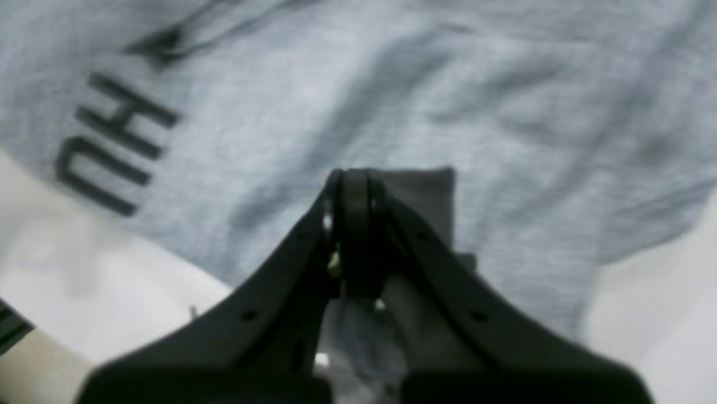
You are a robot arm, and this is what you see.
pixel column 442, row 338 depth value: 6 centimeters.
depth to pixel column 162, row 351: 5 centimeters.
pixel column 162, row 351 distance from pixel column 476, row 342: 5 centimeters.
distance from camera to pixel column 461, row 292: 7 centimeters.
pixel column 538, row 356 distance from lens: 5 centimeters.
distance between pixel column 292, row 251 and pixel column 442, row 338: 4 centimeters.
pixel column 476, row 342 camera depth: 5 centimeters.
